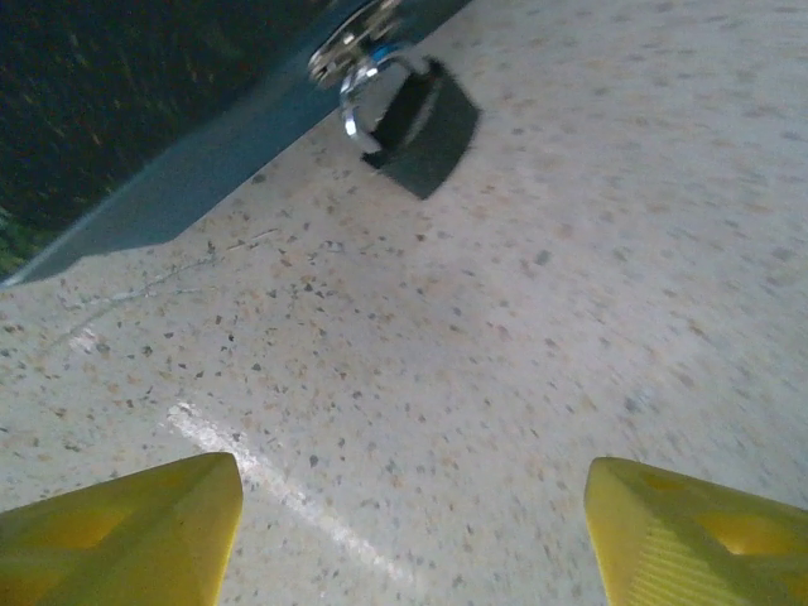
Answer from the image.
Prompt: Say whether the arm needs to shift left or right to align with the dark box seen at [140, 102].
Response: left

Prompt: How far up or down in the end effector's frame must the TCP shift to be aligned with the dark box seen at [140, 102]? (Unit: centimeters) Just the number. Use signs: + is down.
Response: -6.6

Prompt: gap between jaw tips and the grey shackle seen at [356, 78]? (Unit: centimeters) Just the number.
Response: 8.7

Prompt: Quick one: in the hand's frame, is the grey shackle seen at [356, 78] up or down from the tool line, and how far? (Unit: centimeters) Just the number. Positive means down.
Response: -6.8

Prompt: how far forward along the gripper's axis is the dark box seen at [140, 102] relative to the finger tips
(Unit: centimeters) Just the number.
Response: 1.7

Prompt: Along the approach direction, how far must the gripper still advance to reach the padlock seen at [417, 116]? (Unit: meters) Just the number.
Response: 0.066

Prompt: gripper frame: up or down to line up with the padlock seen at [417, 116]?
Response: up

